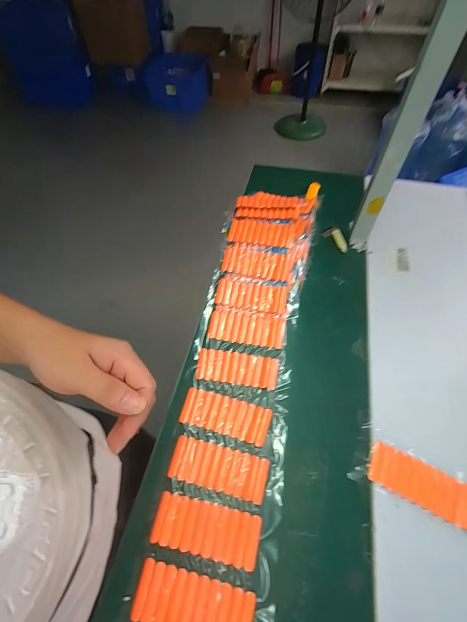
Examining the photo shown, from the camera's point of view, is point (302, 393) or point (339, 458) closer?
point (339, 458)

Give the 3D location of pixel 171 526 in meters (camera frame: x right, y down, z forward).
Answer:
(-0.091, 0.314, 0.419)

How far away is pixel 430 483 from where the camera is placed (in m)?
0.440

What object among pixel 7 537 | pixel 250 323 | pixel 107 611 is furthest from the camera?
pixel 250 323

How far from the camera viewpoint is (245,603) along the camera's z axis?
0.374m

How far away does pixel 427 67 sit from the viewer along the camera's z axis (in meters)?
0.445

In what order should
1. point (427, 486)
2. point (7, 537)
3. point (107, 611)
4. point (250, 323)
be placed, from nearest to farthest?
point (7, 537)
point (107, 611)
point (427, 486)
point (250, 323)

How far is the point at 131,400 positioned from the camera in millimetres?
232

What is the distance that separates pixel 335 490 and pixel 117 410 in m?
0.384

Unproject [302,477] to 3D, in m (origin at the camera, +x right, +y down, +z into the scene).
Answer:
(0.110, 0.264, 0.456)

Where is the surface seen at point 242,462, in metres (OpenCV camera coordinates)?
(0.015, 0.245, 0.463)

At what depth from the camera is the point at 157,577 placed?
388 mm

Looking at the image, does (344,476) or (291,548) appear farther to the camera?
(344,476)

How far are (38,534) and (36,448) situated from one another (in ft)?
0.197

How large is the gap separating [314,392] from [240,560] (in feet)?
0.886

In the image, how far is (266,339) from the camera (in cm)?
58.5

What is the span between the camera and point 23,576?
196 mm

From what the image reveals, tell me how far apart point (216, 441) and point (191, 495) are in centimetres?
8.4

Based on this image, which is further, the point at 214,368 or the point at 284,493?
the point at 214,368

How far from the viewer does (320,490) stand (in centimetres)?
44.3

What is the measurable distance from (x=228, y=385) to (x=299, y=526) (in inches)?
9.32

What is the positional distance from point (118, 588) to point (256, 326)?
452 millimetres

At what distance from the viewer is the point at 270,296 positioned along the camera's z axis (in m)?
0.629
